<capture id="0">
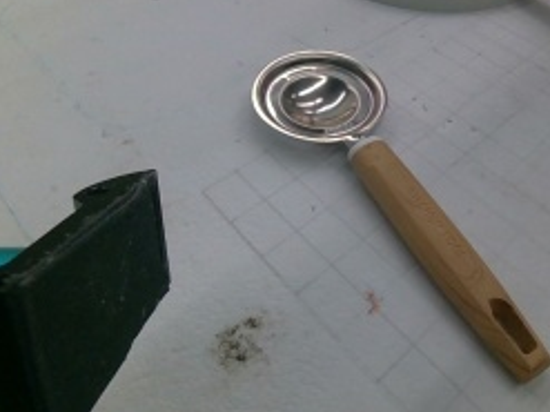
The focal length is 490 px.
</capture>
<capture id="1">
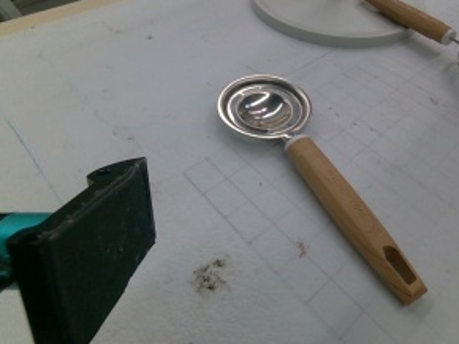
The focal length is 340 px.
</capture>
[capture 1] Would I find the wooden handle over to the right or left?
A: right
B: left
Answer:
A
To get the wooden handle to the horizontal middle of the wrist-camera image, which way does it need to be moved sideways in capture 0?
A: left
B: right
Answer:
A
